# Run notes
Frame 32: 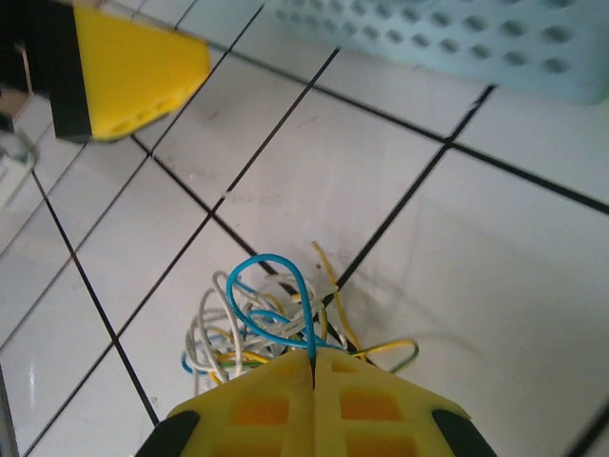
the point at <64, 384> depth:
10 inches
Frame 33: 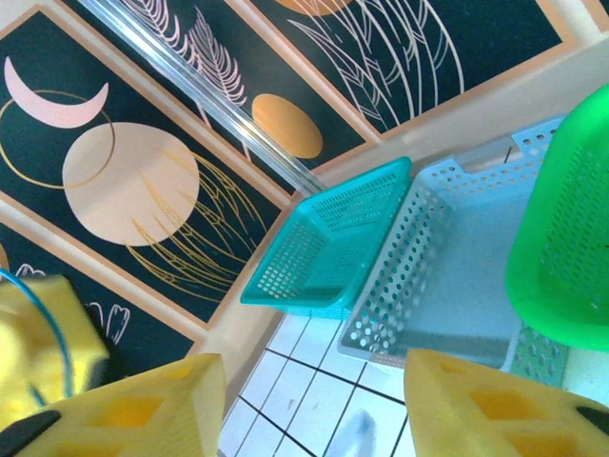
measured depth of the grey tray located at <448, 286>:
18 inches
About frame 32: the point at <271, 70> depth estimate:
10 inches
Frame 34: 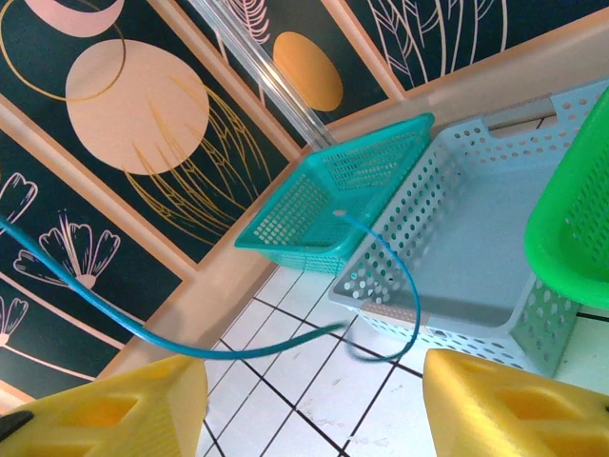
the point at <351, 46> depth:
25 inches
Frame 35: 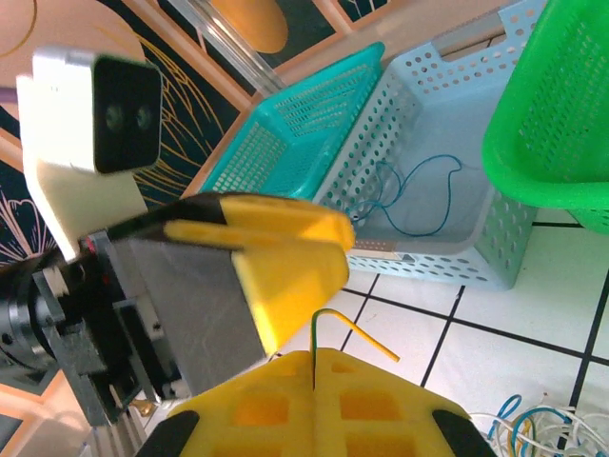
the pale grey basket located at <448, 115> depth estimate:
19 inches
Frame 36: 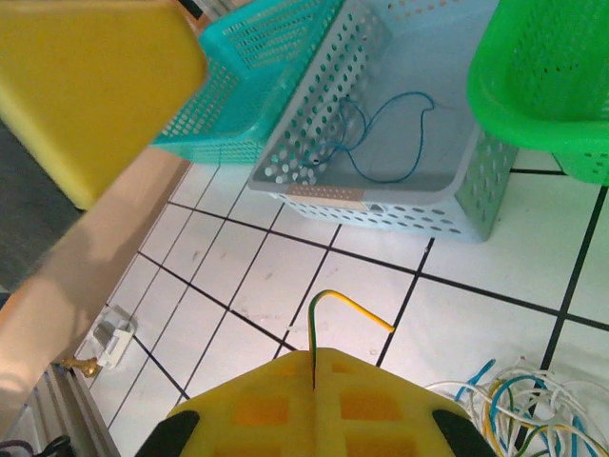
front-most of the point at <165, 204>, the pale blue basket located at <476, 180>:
the pale blue basket located at <476, 180>
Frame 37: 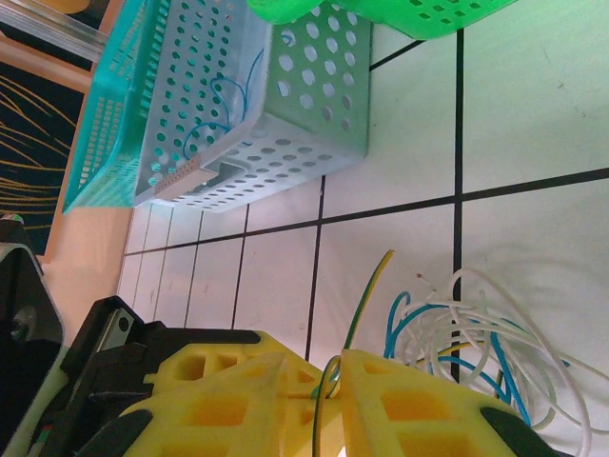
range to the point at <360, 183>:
9 inches
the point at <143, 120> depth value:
14 inches
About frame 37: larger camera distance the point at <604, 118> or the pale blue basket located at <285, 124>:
the pale blue basket located at <285, 124>
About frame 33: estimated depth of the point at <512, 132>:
17 inches
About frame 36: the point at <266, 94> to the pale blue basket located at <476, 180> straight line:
18 inches
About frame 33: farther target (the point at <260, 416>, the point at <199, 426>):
the point at <260, 416>
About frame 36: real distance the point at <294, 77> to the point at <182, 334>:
13 inches
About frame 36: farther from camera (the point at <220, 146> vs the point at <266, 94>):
the point at <266, 94>
